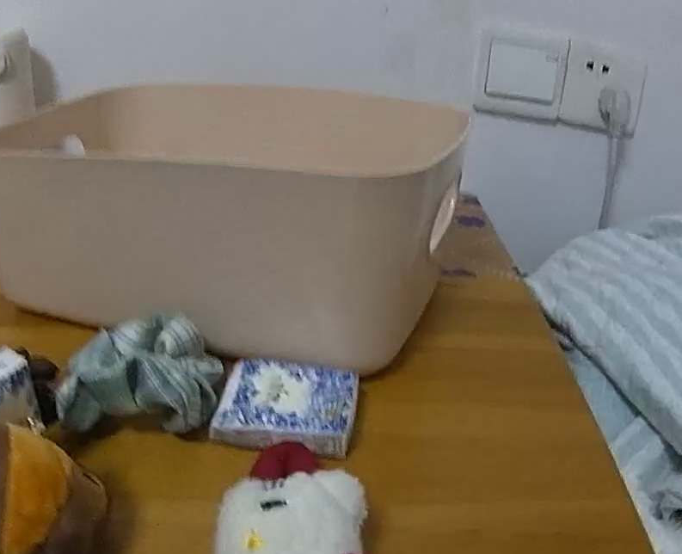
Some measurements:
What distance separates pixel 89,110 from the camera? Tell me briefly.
Its depth is about 482 mm.
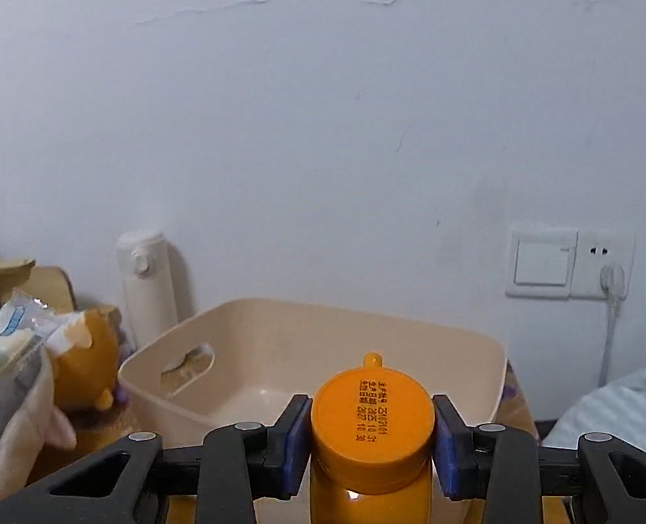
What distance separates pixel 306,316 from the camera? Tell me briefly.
Its depth is about 499 mm.
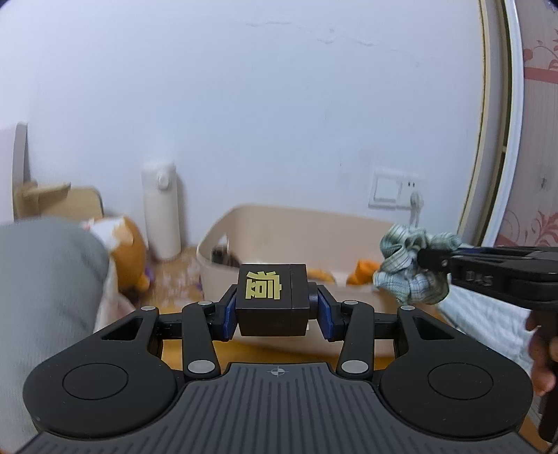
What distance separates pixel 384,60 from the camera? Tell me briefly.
Its depth is about 457 mm.
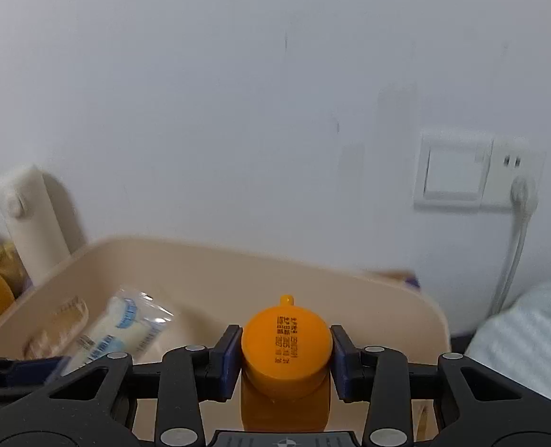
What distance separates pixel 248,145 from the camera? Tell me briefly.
Its depth is about 364 mm.
